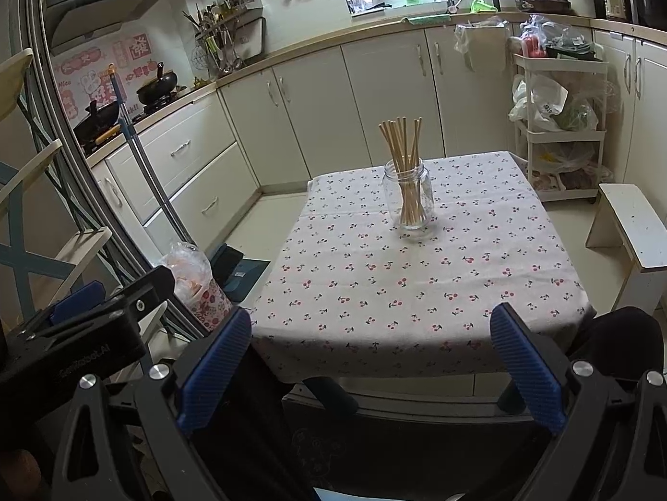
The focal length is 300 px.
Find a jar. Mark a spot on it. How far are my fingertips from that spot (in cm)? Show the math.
Where the fingertips would meet: at (373, 308), depth ≈ 12.9 cm
Jar: at (407, 189), depth ≈ 48.9 cm
Forward = object depth - fingertip depth = 48.9 - 12.9 = 36.0 cm
Right of the fingertips ≈ 6.0 cm
Down from the fingertips ≈ -9.8 cm
Straight-line distance = √(forward² + right² + down²) = √(36.0² + 6.0² + (-9.8)²) = 37.8 cm
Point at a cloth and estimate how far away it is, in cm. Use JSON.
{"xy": [362, 298], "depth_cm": 43.3}
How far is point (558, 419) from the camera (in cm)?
5.6
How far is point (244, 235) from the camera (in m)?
1.480
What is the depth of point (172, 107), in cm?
107.4
